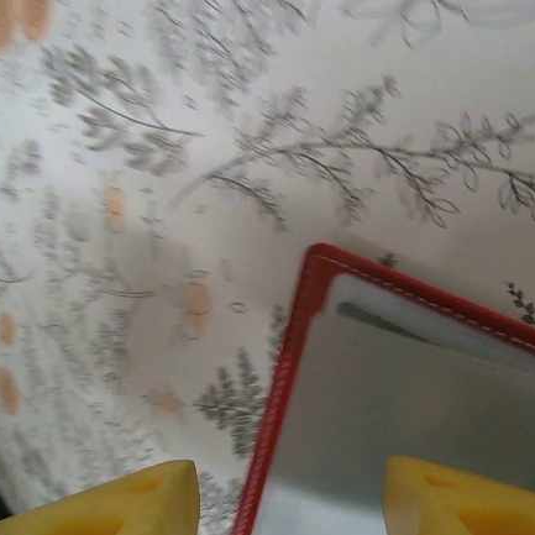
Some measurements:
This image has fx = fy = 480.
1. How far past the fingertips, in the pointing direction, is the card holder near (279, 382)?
4.8 centimeters
